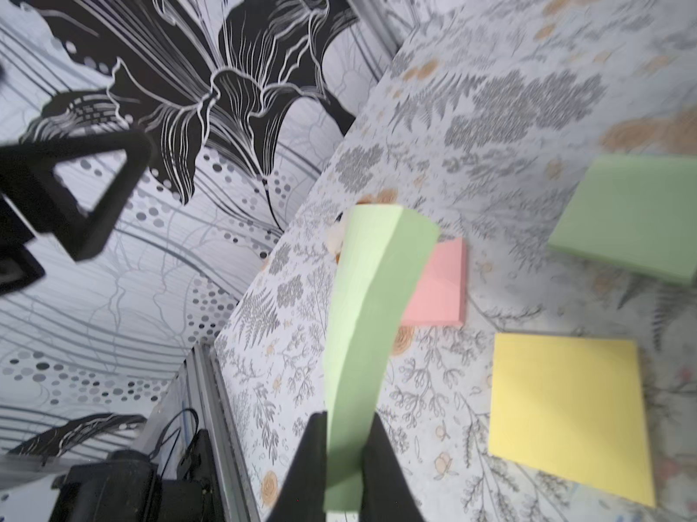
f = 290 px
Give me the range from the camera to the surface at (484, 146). 0.324 m.
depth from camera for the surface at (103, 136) 0.158 m.
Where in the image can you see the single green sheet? (374, 289)
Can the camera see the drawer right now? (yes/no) No.
